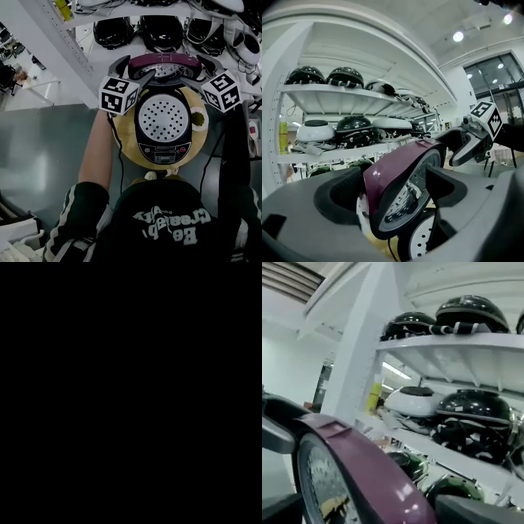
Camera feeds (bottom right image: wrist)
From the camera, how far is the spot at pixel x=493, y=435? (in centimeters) In camera coordinates, the spot at pixel x=493, y=435 has a depth of 43.8 centimeters.
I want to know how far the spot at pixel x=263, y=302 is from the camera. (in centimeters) The spot at pixel x=263, y=302 sits 221.9 centimeters from the camera.
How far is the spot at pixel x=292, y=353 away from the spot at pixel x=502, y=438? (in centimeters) Measured point to point, the spot at pixel x=292, y=353 and the spot at pixel x=502, y=438 are 459.6 centimeters apart.
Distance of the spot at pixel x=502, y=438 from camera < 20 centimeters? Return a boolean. false
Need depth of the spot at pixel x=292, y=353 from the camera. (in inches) Seen from the camera, the spot at pixel x=292, y=353 lies at a depth of 140.0 inches.
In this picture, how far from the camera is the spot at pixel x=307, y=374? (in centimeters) The distance between the lens and the spot at pixel x=307, y=374 is 395.6 centimeters.
